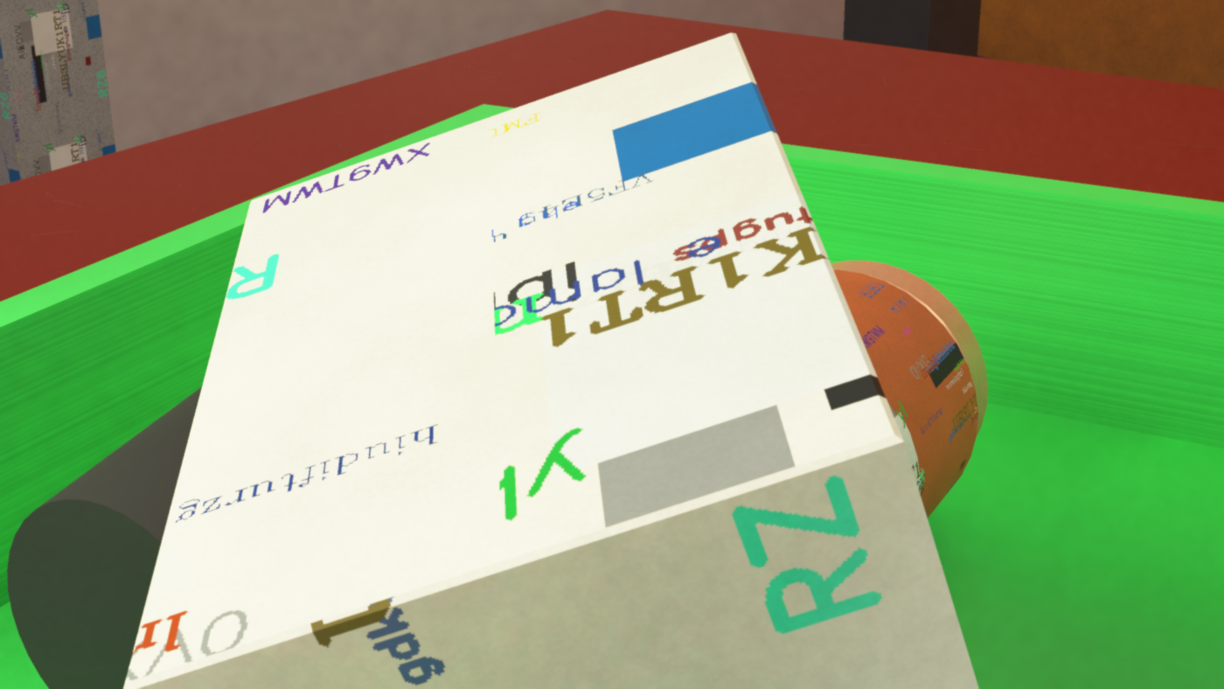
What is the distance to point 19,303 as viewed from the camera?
0.435m

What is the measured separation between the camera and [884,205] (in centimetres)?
54.3

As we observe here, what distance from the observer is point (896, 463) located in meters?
0.204

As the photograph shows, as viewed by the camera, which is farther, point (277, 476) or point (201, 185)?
point (201, 185)

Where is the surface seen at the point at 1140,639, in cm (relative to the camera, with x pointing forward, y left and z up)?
(41.8, -12.9, -7.2)

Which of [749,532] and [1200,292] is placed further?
[1200,292]

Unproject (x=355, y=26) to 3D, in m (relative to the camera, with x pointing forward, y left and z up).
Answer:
(3.641, 0.545, 0.675)

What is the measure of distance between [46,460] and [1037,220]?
29.4 cm

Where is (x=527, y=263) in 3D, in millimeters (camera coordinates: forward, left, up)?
(273, 13, 13)

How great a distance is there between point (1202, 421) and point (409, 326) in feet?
1.069

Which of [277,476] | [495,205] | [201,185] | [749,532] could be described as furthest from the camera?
[201,185]

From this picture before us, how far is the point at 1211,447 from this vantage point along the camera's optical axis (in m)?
0.517

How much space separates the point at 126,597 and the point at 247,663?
139mm

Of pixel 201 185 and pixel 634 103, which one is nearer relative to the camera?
pixel 634 103

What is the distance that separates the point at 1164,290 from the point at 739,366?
319 millimetres

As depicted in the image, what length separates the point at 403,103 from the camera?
927 mm

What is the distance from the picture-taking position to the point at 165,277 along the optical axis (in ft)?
1.539

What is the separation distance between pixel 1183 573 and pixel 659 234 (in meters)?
0.242

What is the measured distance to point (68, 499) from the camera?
1.109 ft

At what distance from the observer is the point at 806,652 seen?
0.217 m

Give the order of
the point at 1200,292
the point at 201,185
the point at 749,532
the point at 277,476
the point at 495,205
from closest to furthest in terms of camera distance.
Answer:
1. the point at 749,532
2. the point at 277,476
3. the point at 495,205
4. the point at 1200,292
5. the point at 201,185

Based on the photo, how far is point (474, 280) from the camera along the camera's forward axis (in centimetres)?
27.4

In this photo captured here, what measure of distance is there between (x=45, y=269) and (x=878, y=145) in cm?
39.6
